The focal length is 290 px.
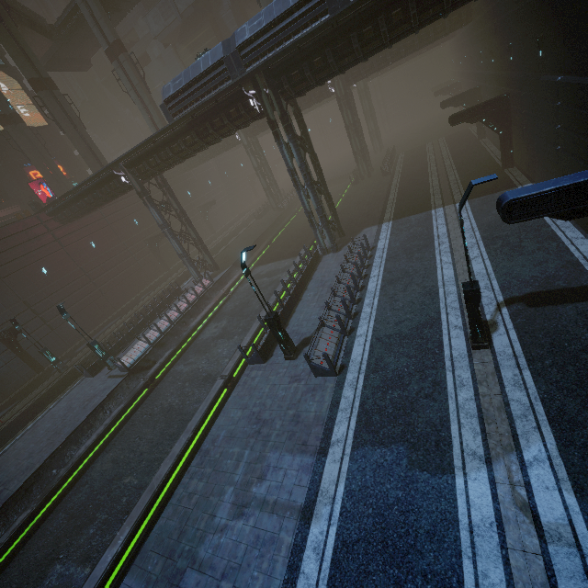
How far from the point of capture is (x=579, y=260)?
11555 mm

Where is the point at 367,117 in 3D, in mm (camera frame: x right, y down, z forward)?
(11627, -27803, 46219)

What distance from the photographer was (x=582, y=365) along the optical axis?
27.2 ft

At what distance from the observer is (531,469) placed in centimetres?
686

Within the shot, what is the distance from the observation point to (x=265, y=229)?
37281mm

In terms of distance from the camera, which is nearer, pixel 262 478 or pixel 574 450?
pixel 574 450

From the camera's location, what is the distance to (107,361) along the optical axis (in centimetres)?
2062

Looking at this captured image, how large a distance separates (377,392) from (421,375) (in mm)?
1629

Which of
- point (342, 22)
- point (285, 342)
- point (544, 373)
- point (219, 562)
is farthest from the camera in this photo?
point (342, 22)

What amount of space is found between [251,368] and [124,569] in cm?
800

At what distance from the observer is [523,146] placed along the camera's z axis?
19.4 m

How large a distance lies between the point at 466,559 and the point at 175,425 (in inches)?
514

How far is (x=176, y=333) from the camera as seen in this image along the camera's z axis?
22844mm

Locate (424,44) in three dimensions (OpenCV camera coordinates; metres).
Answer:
(12.75, -24.29, 28.62)

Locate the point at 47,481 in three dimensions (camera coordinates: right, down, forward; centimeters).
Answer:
(-1235, 941, 1472)

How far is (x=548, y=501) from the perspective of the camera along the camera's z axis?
20.7 feet

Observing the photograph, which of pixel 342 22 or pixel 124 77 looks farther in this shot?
pixel 124 77

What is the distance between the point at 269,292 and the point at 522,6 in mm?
21399

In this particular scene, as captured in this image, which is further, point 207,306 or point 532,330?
point 207,306

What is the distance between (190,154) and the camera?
864 inches

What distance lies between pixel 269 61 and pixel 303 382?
1641 cm

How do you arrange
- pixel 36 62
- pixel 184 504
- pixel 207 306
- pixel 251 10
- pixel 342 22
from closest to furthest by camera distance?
pixel 184 504
pixel 342 22
pixel 207 306
pixel 36 62
pixel 251 10

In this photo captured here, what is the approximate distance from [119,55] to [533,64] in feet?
112
